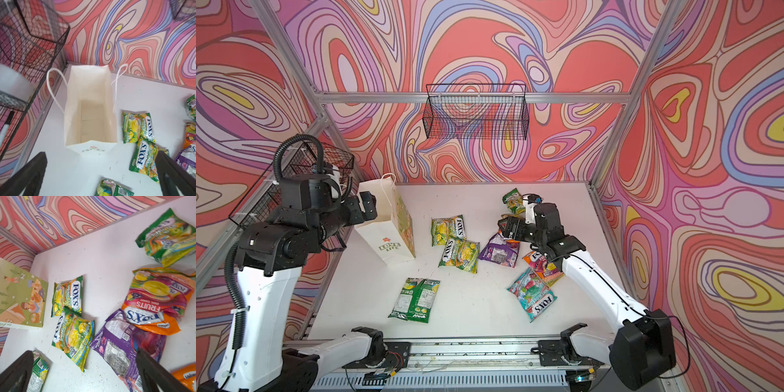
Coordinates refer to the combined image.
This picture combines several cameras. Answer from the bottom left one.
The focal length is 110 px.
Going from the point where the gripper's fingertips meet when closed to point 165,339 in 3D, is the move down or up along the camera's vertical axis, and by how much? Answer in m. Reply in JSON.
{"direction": "down", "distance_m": 0.033}

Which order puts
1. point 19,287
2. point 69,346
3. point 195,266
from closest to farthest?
1. point 195,266
2. point 69,346
3. point 19,287

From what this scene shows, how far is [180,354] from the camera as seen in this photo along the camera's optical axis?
0.235 m

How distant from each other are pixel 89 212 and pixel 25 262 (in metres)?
0.556

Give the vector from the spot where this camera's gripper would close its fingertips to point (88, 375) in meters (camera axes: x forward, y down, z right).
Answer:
(0.203, 0.156, -0.012)

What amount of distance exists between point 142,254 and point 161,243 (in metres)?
0.085

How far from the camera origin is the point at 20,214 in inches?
19.42

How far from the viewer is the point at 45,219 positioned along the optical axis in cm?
50.6

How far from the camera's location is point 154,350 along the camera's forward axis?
0.727 feet

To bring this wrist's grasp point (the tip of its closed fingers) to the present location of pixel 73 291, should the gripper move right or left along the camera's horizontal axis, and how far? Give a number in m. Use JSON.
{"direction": "left", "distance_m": 0.072}

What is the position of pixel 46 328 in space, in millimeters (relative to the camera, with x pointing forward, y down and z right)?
(431, 133, -214)

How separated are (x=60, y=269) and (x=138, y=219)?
36.7 cm

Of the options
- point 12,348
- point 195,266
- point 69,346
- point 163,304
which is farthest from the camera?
point 12,348

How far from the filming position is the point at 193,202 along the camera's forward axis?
0.327 m

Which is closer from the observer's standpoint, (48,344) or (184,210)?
(184,210)

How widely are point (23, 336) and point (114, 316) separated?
473 mm

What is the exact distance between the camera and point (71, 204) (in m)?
0.435

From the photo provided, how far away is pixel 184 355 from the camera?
23.3 cm

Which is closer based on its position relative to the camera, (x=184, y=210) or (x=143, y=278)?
(x=143, y=278)

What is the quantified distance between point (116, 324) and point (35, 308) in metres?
0.355

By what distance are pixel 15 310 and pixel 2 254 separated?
46.2 centimetres

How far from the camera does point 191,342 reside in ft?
0.772

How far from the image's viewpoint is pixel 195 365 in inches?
8.62

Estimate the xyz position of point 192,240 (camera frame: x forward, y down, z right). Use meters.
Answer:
(0.237, -0.095, 0.176)

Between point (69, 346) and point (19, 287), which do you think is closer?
point (69, 346)

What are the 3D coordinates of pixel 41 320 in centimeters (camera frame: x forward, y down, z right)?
(44.7, 10.7, -24.7)

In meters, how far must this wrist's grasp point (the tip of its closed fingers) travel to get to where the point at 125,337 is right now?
0.164
